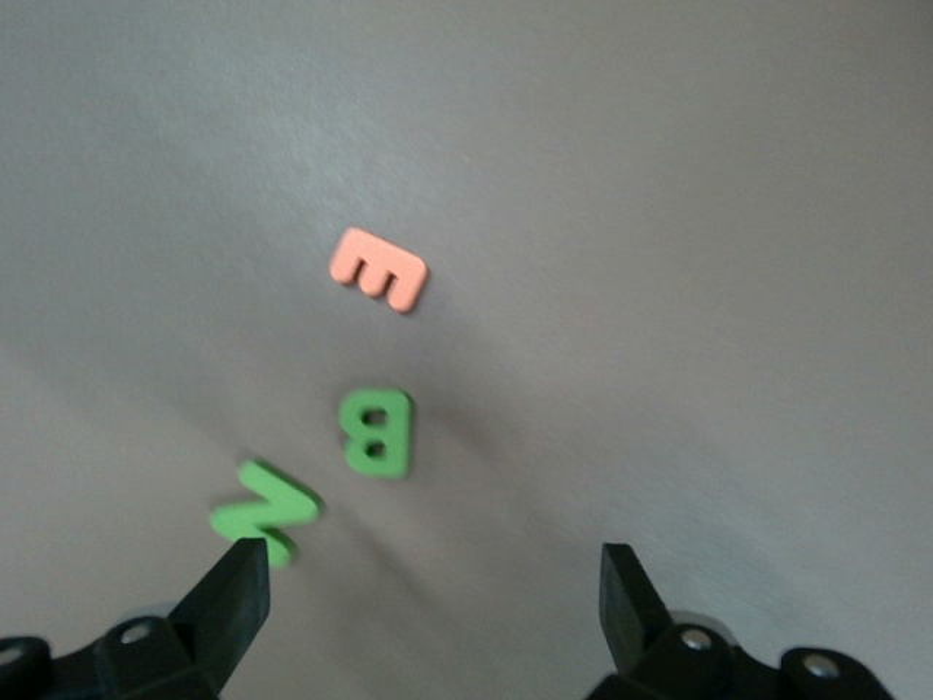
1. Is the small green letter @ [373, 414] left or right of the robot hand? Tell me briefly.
Going by the photo, left.
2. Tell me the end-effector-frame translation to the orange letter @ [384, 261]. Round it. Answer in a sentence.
Move the gripper 2 cm left, 9 cm up and 5 cm forward.
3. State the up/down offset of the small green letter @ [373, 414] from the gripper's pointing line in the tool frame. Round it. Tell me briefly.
Roughly 4 cm up.
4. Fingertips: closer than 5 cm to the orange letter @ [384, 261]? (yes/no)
no
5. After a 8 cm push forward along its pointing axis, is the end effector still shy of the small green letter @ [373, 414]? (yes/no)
no
